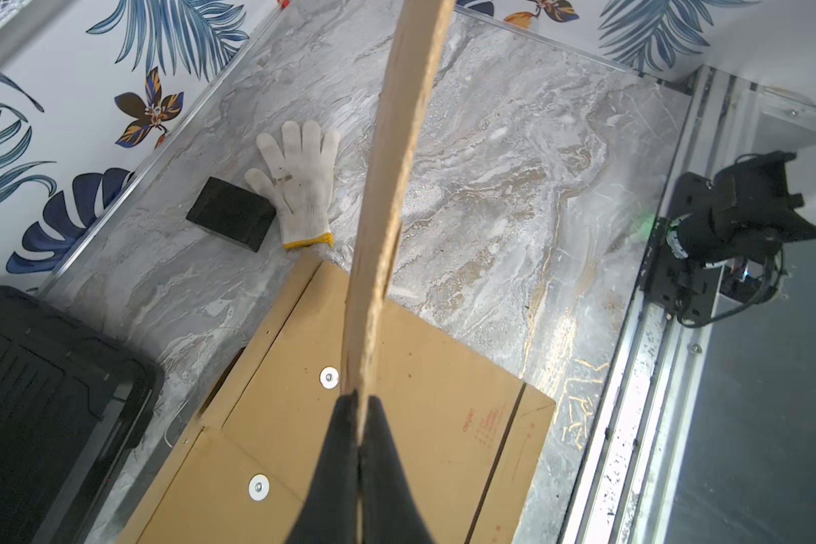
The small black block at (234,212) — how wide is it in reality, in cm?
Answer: 7.2
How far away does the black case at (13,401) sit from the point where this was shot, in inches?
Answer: 14.9
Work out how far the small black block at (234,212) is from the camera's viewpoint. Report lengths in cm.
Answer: 48.5
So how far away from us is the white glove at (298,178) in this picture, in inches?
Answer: 21.1
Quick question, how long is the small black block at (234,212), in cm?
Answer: 11.2
